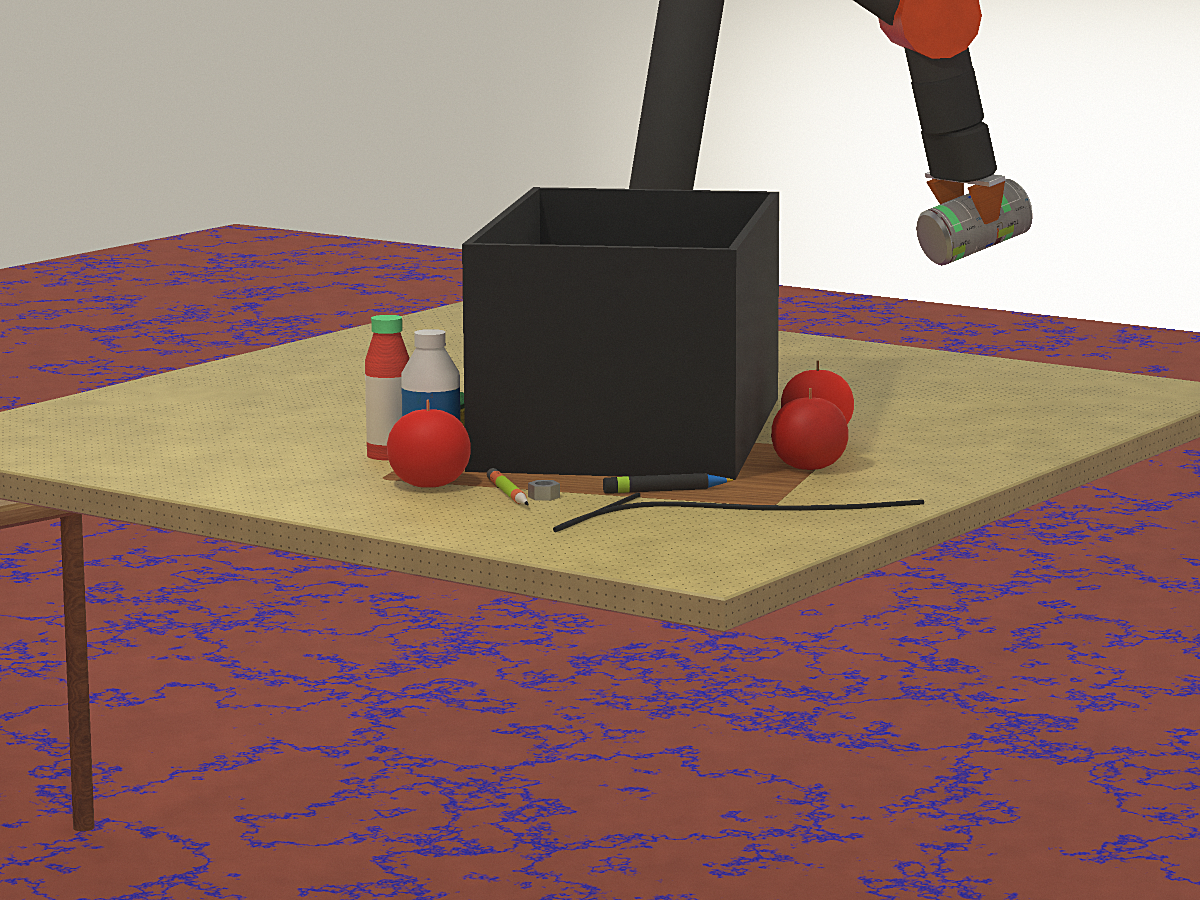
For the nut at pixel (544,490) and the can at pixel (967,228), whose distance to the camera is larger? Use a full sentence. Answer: Given the nut at pixel (544,490) and the can at pixel (967,228), the farther one from the lens is the can.
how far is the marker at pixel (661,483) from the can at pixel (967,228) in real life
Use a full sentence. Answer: The Euclidean distance from the can at pixel (967,228) to the marker at pixel (661,483) measures 79 cm.
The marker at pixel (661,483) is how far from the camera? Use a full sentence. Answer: From where the picture was taken, the marker at pixel (661,483) is about 311 cm away.
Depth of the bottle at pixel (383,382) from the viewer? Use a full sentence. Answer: The z-distance from the camera to the bottle at pixel (383,382) is 323 cm.
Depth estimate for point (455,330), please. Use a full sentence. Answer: From the viewpoint of this photo, point (455,330) is 392 cm away.
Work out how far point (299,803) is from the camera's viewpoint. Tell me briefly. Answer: Point (299,803) lies at roughly 452 cm from the camera.
